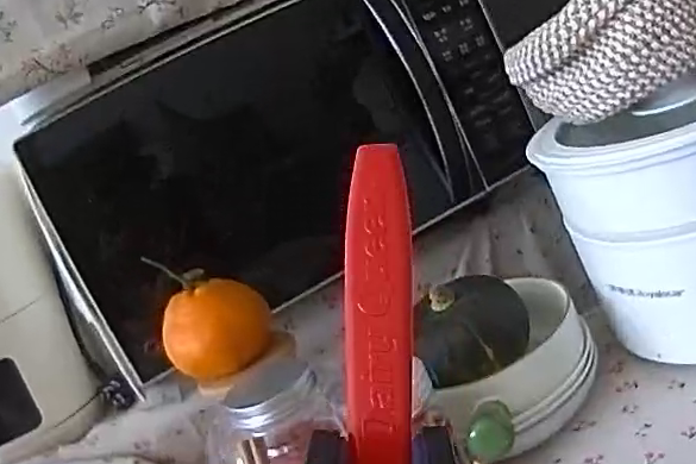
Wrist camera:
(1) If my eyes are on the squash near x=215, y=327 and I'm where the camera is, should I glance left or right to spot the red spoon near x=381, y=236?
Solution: right
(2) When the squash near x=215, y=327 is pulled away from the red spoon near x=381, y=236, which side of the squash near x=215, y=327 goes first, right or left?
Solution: left
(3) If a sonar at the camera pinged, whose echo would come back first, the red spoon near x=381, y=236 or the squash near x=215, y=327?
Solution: the red spoon
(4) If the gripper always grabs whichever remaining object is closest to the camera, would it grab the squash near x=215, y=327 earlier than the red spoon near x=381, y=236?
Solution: no
